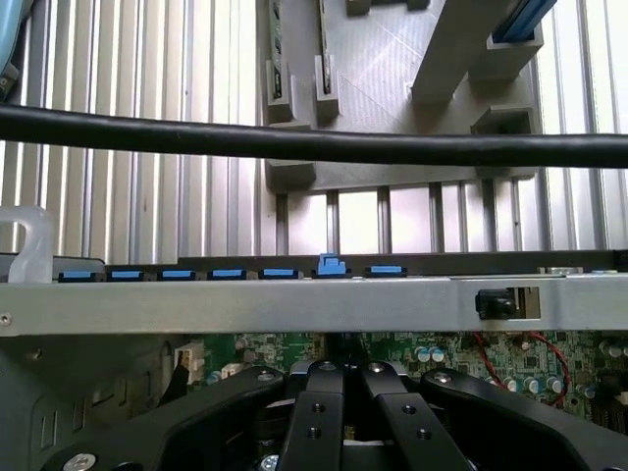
Estimate the camera's range to pixel [38, 71]. -> 325 millimetres
distance camera the motherboard seen at [295, 345] -> 274 millimetres
Estimate how far from the lens pixel [324, 85] is. -> 280 millimetres
Estimate depth: pixel [487, 112]. -> 259 millimetres
closer one? pixel [579, 280] / pixel [444, 258] -> Pixel [579, 280]
What distance separates pixel [31, 446] from the camera? -> 149 millimetres
What is the distance between the camera and pixel [233, 398]? -> 95 millimetres
If you stretched a string from the motherboard seen at [295, 345] straight to pixel [38, 71], how long would it be? -> 316 millimetres
